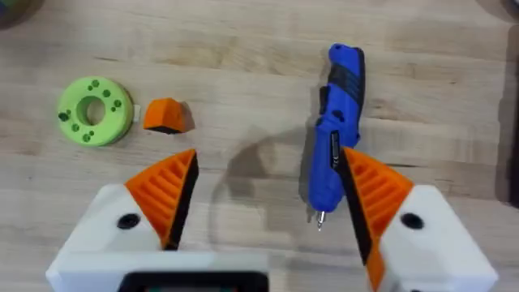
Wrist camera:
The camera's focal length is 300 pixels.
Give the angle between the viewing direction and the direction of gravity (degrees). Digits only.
2
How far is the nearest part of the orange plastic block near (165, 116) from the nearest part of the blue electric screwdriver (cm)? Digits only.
15.7
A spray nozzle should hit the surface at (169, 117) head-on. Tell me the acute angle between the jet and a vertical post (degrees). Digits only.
87
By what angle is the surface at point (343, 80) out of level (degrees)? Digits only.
14
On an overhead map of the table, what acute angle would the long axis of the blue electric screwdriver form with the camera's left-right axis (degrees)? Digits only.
82
